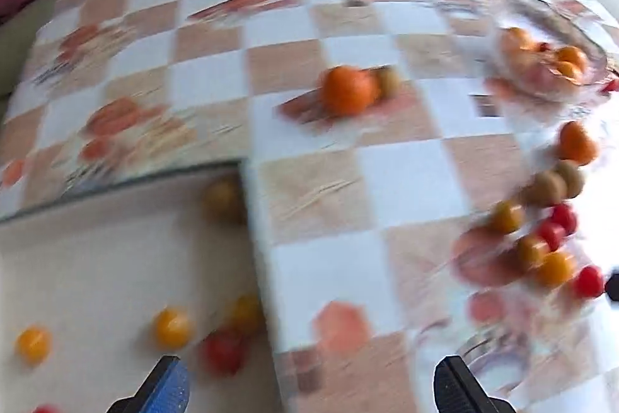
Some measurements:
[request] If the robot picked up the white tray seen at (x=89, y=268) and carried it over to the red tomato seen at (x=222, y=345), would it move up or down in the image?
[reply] Down
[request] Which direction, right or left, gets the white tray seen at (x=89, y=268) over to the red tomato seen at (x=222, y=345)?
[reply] Right
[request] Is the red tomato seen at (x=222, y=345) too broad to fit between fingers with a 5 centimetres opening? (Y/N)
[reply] N
